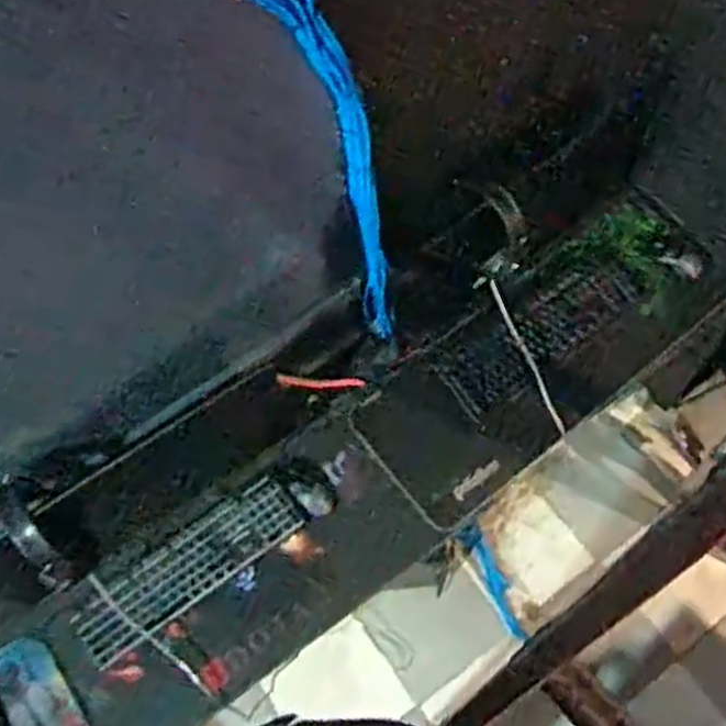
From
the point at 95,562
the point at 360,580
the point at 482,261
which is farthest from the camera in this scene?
the point at 360,580

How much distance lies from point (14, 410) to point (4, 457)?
0.067 meters

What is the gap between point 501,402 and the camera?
1683mm

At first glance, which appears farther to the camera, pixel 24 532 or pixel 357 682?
pixel 357 682

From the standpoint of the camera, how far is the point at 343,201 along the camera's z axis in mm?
1348

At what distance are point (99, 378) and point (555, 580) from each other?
147.7 cm

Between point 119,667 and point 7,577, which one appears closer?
point 7,577

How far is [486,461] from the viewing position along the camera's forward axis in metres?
1.697

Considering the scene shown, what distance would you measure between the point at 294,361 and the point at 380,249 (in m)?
0.254

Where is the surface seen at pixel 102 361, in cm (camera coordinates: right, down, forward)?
(-36.0, -0.2, 122.3)

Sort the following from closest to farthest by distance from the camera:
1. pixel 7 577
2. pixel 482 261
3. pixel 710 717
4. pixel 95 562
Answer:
pixel 7 577
pixel 95 562
pixel 482 261
pixel 710 717

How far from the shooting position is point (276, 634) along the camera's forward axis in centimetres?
158.5

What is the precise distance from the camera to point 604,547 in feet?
7.692

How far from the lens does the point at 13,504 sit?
1244mm

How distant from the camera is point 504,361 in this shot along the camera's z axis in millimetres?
1675

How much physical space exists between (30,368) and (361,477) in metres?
0.678

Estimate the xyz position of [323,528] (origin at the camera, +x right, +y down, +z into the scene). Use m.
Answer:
(-0.072, 0.303, 1.611)

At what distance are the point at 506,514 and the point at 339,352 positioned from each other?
920 mm

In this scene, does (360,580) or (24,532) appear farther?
(360,580)

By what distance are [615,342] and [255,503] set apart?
0.736 m

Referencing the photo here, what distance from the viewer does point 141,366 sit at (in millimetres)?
1276

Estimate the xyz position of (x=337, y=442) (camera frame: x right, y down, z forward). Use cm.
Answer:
(-4.6, 14.6, 162.0)

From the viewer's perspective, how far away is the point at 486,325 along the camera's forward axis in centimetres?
163.5
